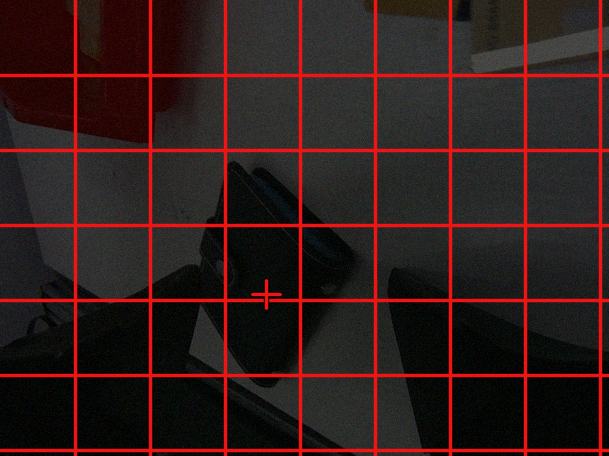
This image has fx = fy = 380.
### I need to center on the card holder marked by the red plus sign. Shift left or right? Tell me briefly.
Hmm, left.

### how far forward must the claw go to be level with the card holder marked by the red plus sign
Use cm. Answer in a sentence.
That'd be 0.9 cm.

